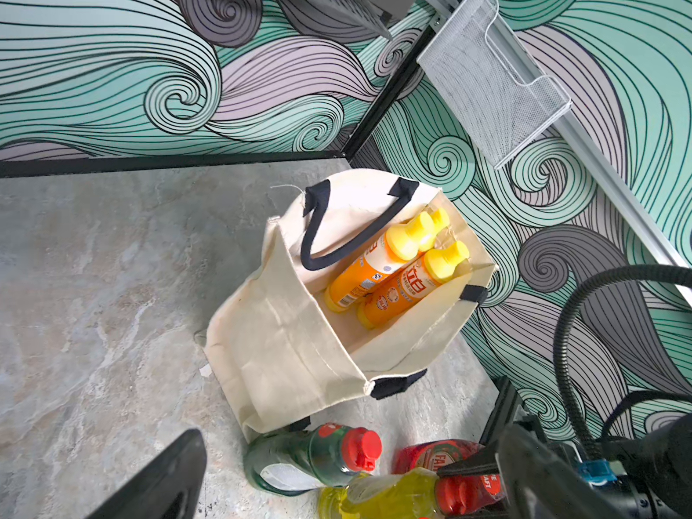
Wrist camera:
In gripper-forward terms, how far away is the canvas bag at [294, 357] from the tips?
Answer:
5.3 inches forward.
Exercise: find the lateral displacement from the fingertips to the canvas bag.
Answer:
For the canvas bag: 2.0 inches left.
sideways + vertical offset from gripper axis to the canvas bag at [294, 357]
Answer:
The gripper should go 2.0 inches left and 3.7 inches down.
